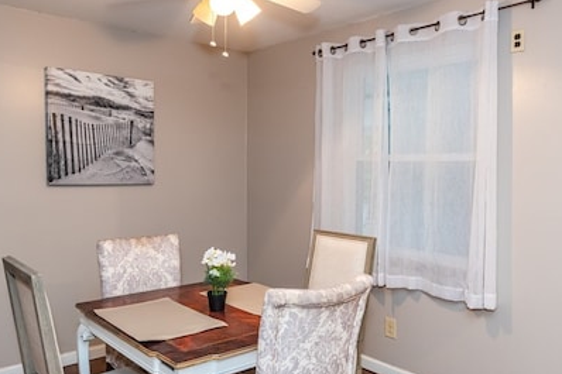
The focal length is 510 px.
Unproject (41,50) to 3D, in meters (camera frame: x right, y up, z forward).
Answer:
(-1.53, 0.88, 3.12)

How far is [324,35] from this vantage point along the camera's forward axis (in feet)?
12.1

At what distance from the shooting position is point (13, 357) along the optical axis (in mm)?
3044

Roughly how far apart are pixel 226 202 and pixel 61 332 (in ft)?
5.29

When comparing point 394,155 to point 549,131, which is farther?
point 394,155

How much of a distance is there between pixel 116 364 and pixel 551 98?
250 cm

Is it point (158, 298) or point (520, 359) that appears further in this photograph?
point (520, 359)

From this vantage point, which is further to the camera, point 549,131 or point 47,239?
point 47,239

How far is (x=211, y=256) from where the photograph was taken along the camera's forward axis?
2213mm

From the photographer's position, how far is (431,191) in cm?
304

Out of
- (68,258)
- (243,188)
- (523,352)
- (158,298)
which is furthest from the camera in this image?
(243,188)

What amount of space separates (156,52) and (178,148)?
0.74 m

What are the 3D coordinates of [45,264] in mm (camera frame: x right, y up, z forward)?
(-1535, -507, 3188)

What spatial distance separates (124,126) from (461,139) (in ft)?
7.14

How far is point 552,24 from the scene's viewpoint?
105 inches

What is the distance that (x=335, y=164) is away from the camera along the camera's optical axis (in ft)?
11.5

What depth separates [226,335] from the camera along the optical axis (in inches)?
73.5

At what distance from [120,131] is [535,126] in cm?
253

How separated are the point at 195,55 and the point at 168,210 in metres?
1.24

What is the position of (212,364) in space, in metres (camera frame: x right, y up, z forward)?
(-0.24, -0.61, 1.72)

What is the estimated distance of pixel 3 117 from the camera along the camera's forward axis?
2.98 m

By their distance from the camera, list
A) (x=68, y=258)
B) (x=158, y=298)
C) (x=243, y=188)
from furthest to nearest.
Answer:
(x=243, y=188), (x=68, y=258), (x=158, y=298)

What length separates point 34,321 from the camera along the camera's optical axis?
5.09 feet
